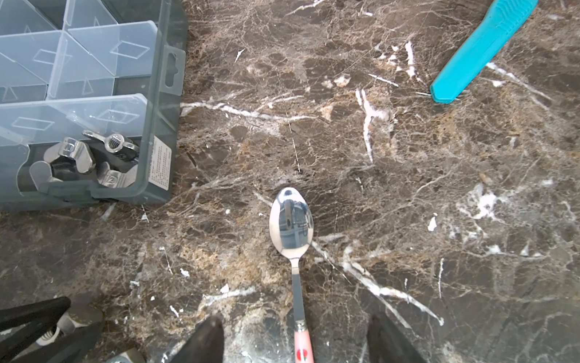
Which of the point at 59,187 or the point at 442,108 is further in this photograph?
the point at 442,108

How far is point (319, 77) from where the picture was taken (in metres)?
0.244

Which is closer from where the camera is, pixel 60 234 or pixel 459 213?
pixel 459 213

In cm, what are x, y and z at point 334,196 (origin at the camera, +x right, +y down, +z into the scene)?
(3.9, 1.2, 20.9)

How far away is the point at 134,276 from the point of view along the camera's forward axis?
204 millimetres

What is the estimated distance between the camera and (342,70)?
24.4cm

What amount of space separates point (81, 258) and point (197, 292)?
10.6cm

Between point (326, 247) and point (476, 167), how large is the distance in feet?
0.472

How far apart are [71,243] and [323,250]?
21.7cm

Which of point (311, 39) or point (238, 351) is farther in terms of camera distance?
point (311, 39)

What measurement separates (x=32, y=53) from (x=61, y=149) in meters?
0.083

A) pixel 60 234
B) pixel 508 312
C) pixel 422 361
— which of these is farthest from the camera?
pixel 60 234

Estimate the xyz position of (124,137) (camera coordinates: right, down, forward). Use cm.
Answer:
(-14.4, -3.5, 22.0)

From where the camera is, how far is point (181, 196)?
0.723 feet

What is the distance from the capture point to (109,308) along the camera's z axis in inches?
7.83

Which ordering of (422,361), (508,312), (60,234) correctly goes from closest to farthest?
(422,361), (508,312), (60,234)

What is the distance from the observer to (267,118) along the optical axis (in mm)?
236

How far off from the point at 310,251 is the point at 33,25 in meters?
0.337

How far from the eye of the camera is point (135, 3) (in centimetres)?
25.3

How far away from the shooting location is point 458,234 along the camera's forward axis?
19.2cm

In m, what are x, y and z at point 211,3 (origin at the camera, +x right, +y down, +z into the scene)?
(-0.088, -0.187, 0.283)

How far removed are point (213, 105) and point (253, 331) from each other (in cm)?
19.2

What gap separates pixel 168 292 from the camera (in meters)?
0.198
